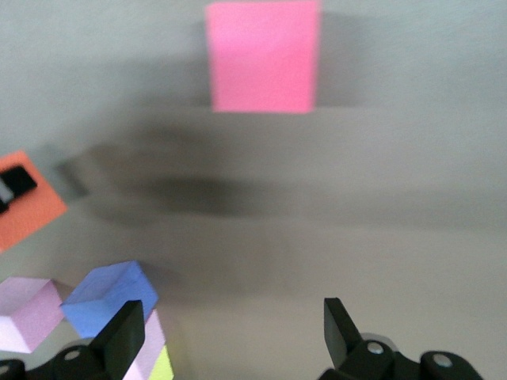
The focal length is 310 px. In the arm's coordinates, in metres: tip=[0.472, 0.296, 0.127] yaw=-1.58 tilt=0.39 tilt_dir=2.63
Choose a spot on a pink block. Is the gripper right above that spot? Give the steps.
Pink block: at (263, 43)
Where the gripper would land: (269, 195)
Gap right in the image ≈ 0.003 m
Gap up in the image ≈ 0.125 m
Image right, in the arm's axes = (cos(yaw), sin(yaw)) = (cos(-1.58), sin(-1.58)) = (-0.009, -1.000)
Image up, in the arm's axes = (-sin(yaw), cos(yaw)) = (1.000, -0.009)
Move = gap right × image right + gap up × image up = 0.003 × (-0.009, -1.000) + 0.125 × (1.000, -0.009) = (0.125, -0.004) m
New position = tip + move = (0.472, 0.296) + (0.125, -0.004) = (0.597, 0.292) m
Distance to move = √(0.125² + (-0.004)²) = 0.125 m
Lined up (within 0.02 m)? 0.125 ≥ 0.02, so no
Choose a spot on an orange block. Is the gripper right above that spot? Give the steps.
Orange block: at (40, 206)
Where the gripper would land: (269, 195)
Gap right in the image ≈ -0.179 m
Gap up in the image ≈ 0.007 m (as if seen from straight overhead; perspective puts the point's pixel below the landing spot)
Image right, in the arm's axes = (cos(yaw), sin(yaw)) = (cos(-1.58), sin(-1.58)) = (-0.009, -1.000)
Image up, in the arm's axes = (-sin(yaw), cos(yaw)) = (1.000, -0.009)
Move = gap right × image right + gap up × image up = -0.179 × (-0.009, -1.000) + 0.007 × (1.000, -0.009) = (0.009, 0.179) m
New position = tip + move = (0.472, 0.296) + (0.009, 0.179) = (0.481, 0.475) m
Distance to move = √(0.009² + 0.179²) = 0.179 m
Lined up (within 0.02 m)? 0.179 ≥ 0.02, so no
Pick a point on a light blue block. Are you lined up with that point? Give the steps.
Light blue block: at (112, 285)
Where the gripper would land: (269, 195)
Gap right in the image ≈ -0.152 m
Gap up in the image ≈ -0.093 m
Image right, in the arm's axes = (cos(yaw), sin(yaw)) = (cos(-1.58), sin(-1.58)) = (-0.009, -1.000)
Image up, in the arm's axes = (-sin(yaw), cos(yaw)) = (1.000, -0.009)
Move = gap right × image right + gap up × image up = -0.152 × (-0.009, -1.000) + (-0.093) × (1.000, -0.009) = (-0.092, 0.153) m
New position = tip + move = (0.472, 0.296) + (-0.092, 0.153) = (0.380, 0.449) m
Distance to move = √((-0.092)² + 0.153²) = 0.179 m
Lined up (within 0.02 m)? 0.179 ≥ 0.02, so no
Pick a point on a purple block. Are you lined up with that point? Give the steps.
Purple block: at (141, 367)
Where the gripper would land: (269, 195)
Gap right in the image ≈ -0.140 m
Gap up in the image ≈ -0.210 m
Image right, in the arm's axes = (cos(yaw), sin(yaw)) = (cos(-1.58), sin(-1.58)) = (-0.009, -1.000)
Image up, in the arm's axes = (-sin(yaw), cos(yaw)) = (1.000, -0.009)
Move = gap right × image right + gap up × image up = -0.140 × (-0.009, -1.000) + (-0.210) × (1.000, -0.009) = (-0.209, 0.142) m
New position = tip + move = (0.472, 0.296) + (-0.209, 0.142) = (0.263, 0.438) m
Distance to move = √((-0.209)² + 0.142²) = 0.253 m
Lined up (within 0.02 m)? 0.253 ≥ 0.02, so no
